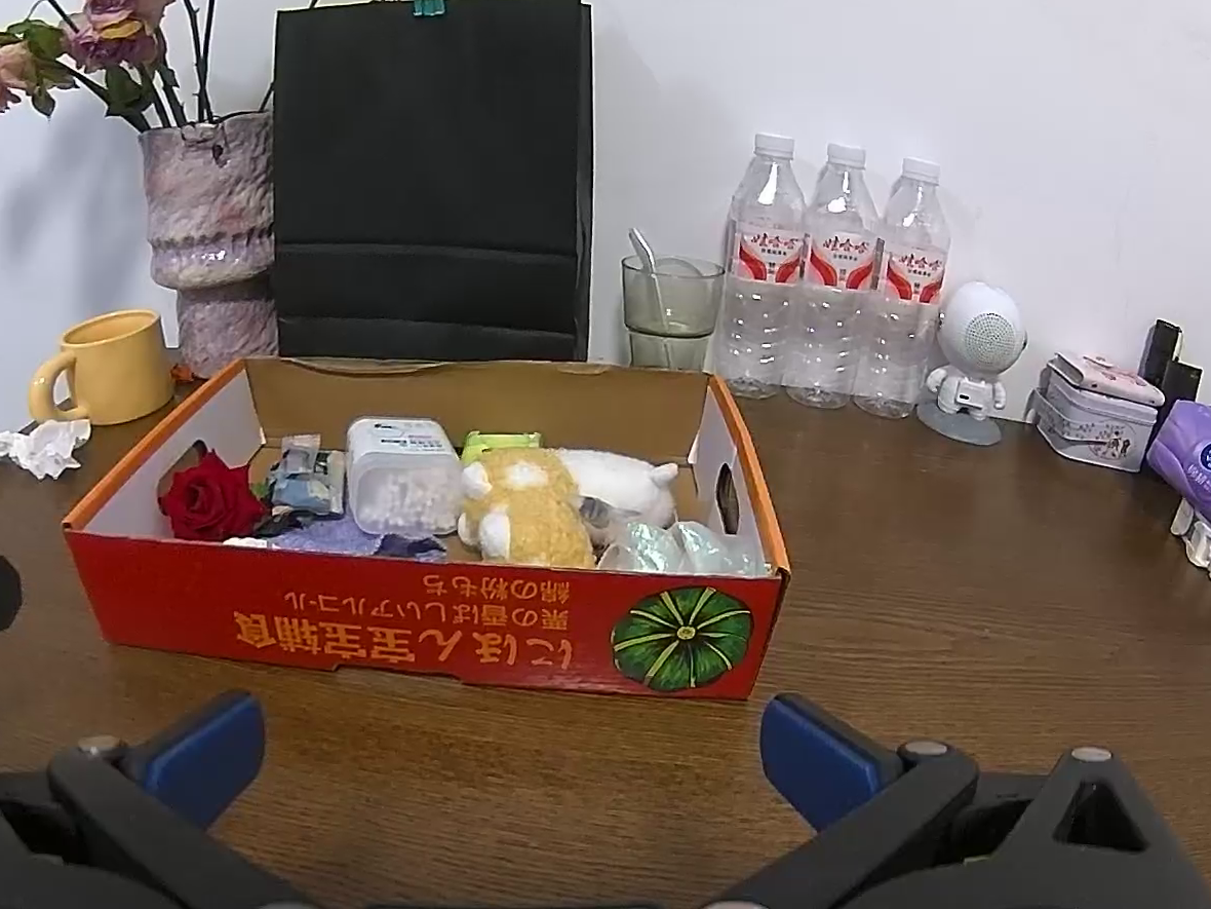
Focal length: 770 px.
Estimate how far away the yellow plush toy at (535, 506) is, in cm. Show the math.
Actual size ≈ 6.0 cm
Opposite edges: (464, 503), (577, 509)
Size in pixels = sqrt((577 - 464)^2 + (509 - 503)^2) = 113 px
Depth = focal length * actual size / size in pixels = 770 * 6.0 / 113 = 40.9 cm
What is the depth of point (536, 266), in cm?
54.6
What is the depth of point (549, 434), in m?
0.511
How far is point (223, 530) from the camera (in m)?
0.399
